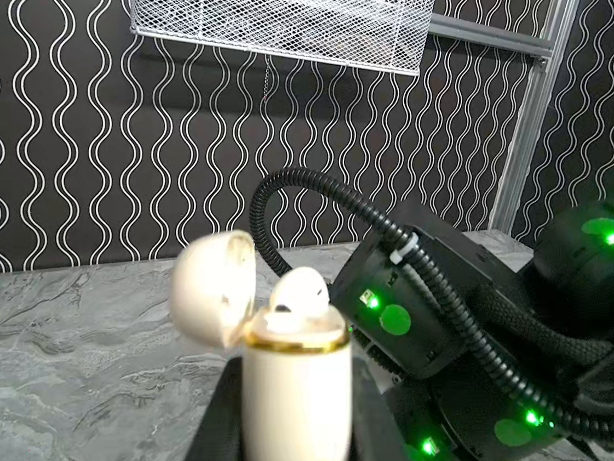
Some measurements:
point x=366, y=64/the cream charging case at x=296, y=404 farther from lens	point x=366, y=64
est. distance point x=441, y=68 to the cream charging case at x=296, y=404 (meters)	0.766
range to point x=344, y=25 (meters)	0.438
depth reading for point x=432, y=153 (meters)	0.778
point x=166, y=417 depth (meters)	0.358
